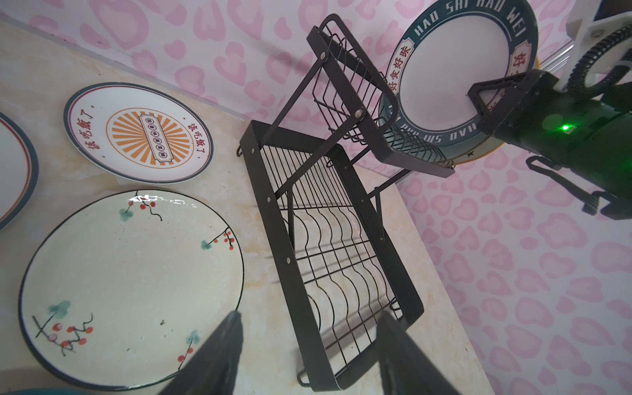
the depth at the surface at [206, 345]? 7.4 centimetres
the surface at [522, 136] or the surface at [192, 381] nearer to camera The surface at [192, 381]
nearer the camera? the surface at [424, 137] or the surface at [414, 289] The surface at [424, 137]
Let me know the depth of the surface at [517, 219]. 64.4 centimetres
the depth at the surface at [475, 58]? 31.8 centimetres
Find the real distance, not the image one, between the surface at [475, 58] and the surface at [206, 345]. 43.7 centimetres
